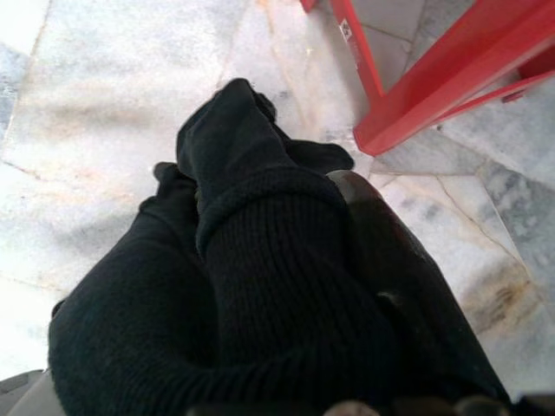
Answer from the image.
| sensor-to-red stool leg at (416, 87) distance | 45.6 centimeters |
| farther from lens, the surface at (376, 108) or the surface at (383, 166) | The surface at (383, 166) |
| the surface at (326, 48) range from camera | 64.4 centimeters |
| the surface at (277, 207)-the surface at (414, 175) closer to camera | The surface at (277, 207) |
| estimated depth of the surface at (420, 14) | 67.3 centimeters |
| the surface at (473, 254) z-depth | 71.8 centimeters |
